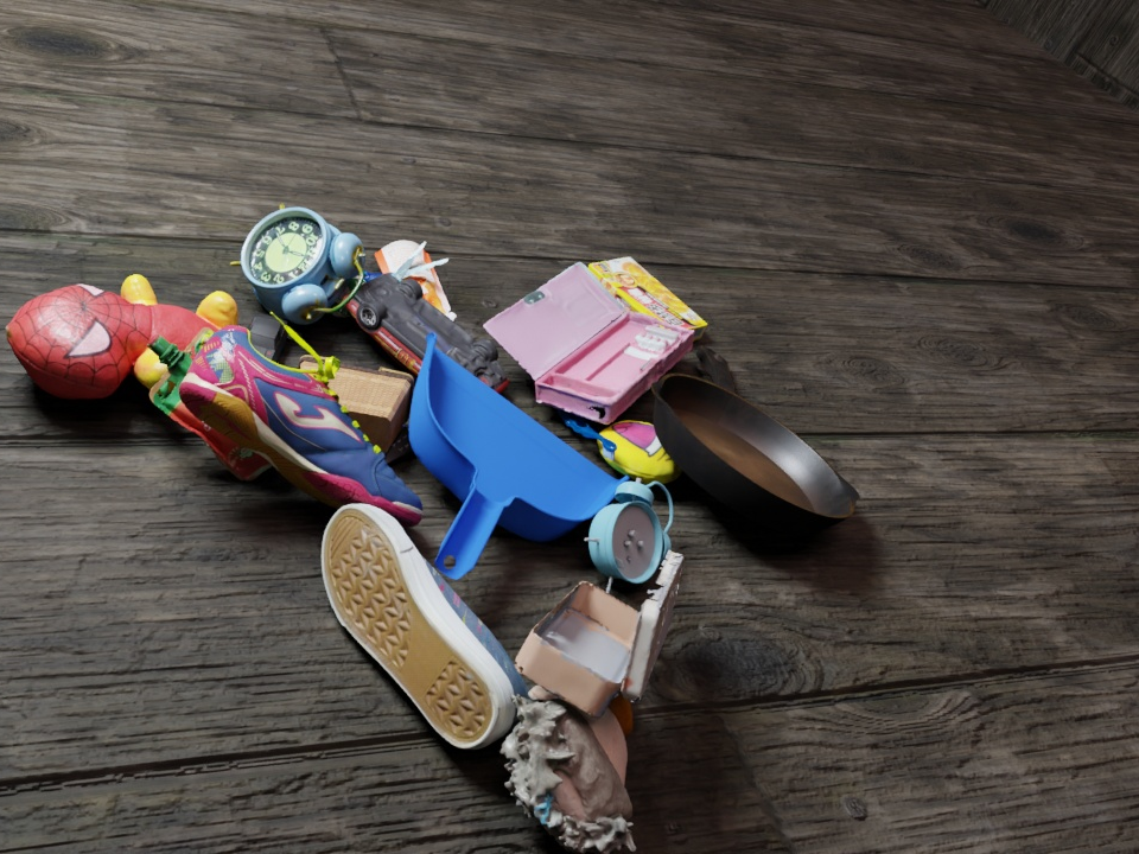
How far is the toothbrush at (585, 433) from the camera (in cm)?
112.1
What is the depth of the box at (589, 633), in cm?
84.8
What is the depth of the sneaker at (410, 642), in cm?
87.7
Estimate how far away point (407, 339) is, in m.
1.125
